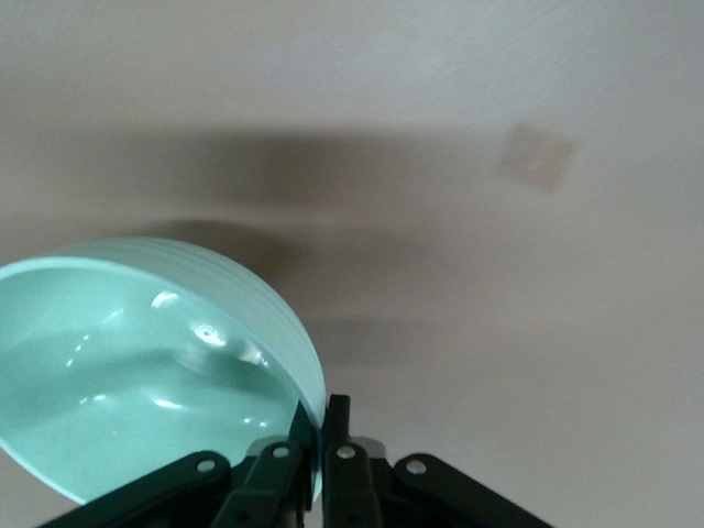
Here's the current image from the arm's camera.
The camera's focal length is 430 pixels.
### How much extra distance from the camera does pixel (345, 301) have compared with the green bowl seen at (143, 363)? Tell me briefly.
My estimate is 28 mm.

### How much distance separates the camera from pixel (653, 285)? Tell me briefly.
It's roughly 202 mm from the lens.

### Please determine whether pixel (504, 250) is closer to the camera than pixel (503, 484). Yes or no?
yes

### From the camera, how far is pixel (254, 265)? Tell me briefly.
It's roughly 212 mm from the lens.

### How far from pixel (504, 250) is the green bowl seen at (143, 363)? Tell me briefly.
I get 172 mm.

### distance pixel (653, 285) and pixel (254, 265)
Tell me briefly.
approx 194 mm

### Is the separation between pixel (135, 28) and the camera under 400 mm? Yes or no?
yes

